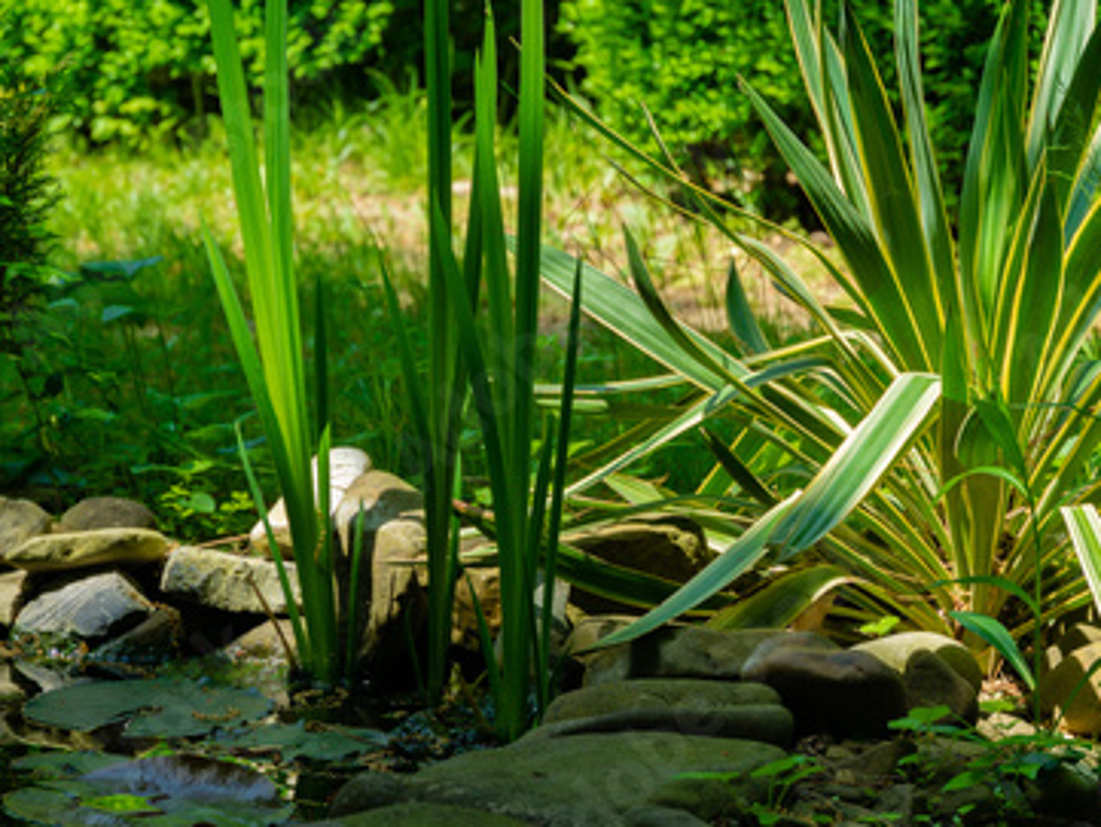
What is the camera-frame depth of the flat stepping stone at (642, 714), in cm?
208.5
